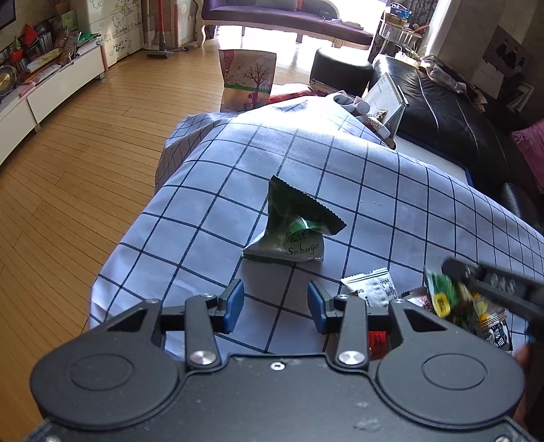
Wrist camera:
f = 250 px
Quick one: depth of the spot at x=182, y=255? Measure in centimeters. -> 18.6 cm
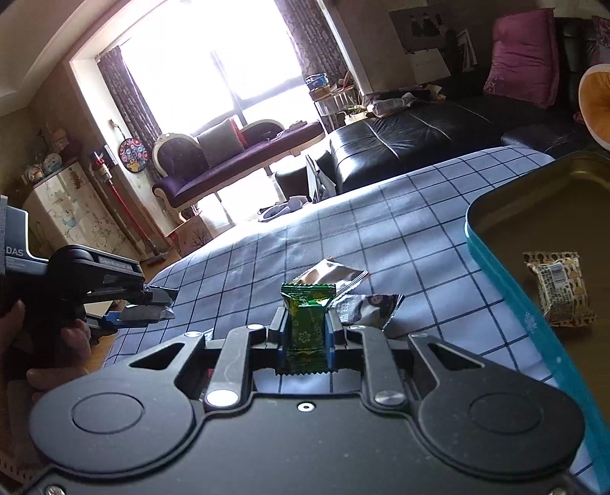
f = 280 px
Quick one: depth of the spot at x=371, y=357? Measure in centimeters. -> 7.4 cm
